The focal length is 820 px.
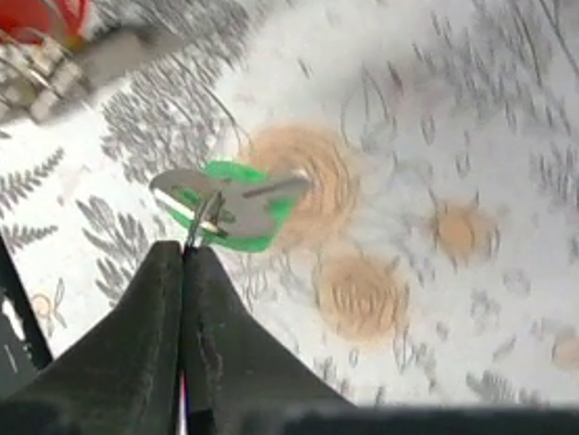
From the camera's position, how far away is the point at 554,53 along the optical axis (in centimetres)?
24.7

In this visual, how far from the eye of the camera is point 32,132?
0.929 feet

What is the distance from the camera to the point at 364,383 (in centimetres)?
27.6

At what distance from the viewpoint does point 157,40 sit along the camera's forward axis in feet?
0.878

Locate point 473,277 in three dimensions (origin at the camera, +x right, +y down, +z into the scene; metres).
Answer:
(0.056, 0.018, 0.263)

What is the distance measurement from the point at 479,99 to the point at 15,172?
16.0 cm

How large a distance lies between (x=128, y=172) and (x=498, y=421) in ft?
0.826

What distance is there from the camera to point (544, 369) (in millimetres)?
264

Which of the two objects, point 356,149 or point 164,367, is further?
point 356,149

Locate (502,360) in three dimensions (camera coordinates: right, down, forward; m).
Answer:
(0.065, 0.044, 0.266)

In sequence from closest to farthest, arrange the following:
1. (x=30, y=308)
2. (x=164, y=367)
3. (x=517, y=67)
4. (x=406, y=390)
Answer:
(x=164, y=367) → (x=517, y=67) → (x=406, y=390) → (x=30, y=308)

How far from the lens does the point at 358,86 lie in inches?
10.18

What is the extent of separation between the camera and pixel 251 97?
266 millimetres

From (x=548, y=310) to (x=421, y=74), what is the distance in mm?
81

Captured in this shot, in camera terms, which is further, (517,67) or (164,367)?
(517,67)

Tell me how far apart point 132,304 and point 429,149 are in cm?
16.5

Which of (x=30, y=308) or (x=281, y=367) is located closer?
(x=281, y=367)

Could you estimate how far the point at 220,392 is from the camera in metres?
0.082

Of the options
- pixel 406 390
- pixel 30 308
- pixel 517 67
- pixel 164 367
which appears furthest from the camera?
pixel 30 308

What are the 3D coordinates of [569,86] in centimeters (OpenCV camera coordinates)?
(8.1, -3.9, 24.8)

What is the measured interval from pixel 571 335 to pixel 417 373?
0.157 ft

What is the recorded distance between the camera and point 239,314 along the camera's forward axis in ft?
0.354

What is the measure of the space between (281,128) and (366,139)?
0.027 metres
